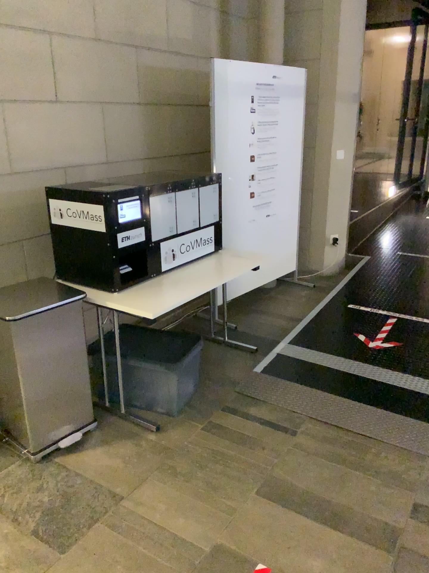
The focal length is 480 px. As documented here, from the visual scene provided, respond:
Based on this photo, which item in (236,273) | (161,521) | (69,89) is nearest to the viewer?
(161,521)

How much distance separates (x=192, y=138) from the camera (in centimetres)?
425

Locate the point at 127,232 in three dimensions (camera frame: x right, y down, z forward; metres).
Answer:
(-0.44, -0.24, 2.45)

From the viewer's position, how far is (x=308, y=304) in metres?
4.11

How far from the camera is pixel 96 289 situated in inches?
98.4

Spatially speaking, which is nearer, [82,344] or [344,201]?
[82,344]

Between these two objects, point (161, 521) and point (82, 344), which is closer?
point (161, 521)

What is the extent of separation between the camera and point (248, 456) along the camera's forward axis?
230 centimetres

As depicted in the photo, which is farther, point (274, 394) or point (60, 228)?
point (274, 394)

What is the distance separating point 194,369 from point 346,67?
316 centimetres

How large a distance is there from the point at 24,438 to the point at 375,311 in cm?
264

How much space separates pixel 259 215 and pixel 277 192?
0.31m

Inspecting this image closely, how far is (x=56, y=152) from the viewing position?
2.99 meters

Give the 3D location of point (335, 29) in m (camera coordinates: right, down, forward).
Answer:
(1.06, -2.19, 4.15)

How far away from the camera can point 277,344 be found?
336cm

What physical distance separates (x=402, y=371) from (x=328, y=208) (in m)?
2.18

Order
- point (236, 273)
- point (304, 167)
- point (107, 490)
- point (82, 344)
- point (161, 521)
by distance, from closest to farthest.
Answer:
point (161, 521) → point (107, 490) → point (82, 344) → point (236, 273) → point (304, 167)

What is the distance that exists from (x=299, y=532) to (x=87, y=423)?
3.99 feet

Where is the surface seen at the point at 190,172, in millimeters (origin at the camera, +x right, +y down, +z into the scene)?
(-213, -969, 4281)

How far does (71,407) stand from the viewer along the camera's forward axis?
248 cm

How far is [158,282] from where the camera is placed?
8.65ft

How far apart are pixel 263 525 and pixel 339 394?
1069 millimetres

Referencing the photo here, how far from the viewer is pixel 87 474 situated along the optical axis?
220cm
